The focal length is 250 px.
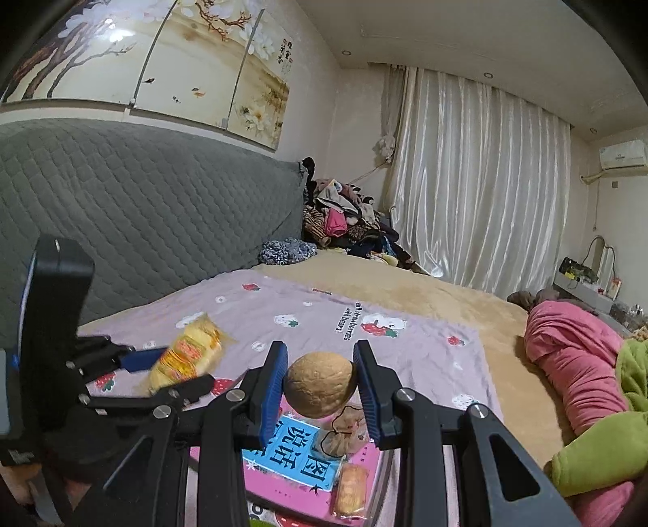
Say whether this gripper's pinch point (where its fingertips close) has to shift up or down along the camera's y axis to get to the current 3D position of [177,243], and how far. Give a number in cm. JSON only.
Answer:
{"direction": "up", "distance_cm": 18.2}

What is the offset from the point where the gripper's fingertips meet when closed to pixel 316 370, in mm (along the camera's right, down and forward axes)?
(-4, 1, -26)

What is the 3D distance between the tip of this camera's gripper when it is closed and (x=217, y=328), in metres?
0.116

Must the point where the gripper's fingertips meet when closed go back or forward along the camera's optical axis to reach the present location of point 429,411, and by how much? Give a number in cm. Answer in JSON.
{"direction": "back", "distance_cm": 6.0}

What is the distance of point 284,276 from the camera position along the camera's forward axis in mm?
1107

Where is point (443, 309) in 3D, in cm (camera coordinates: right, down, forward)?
(54.2, 11.4, 101.2)

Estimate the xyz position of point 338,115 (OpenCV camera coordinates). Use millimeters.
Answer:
(190, -1942, 2410)

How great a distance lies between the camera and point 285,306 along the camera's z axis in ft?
2.609

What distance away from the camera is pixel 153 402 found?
110 millimetres

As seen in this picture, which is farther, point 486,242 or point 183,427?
point 486,242

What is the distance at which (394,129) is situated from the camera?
88.62 inches

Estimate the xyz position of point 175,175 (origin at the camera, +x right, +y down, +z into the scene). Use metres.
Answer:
(-0.533, -0.393, 0.730)

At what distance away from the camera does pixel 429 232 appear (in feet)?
7.533

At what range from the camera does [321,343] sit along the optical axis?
2.073ft

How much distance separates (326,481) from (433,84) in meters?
3.178

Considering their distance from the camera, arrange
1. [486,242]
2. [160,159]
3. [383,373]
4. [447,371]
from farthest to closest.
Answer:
[486,242] → [160,159] → [447,371] → [383,373]

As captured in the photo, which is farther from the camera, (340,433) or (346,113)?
(346,113)

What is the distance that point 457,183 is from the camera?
2.094 m

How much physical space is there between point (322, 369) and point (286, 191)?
5.165 ft

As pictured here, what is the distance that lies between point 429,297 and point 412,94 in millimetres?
2344

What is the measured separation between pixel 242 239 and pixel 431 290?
3.297 feet

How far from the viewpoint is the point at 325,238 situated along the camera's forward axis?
1768 millimetres

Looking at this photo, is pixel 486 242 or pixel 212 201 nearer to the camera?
pixel 212 201

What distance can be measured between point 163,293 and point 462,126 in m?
2.872

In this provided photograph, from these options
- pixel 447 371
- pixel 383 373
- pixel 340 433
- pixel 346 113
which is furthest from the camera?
pixel 346 113

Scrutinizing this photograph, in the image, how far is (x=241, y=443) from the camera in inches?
2.67

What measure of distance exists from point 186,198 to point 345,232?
3.807 feet
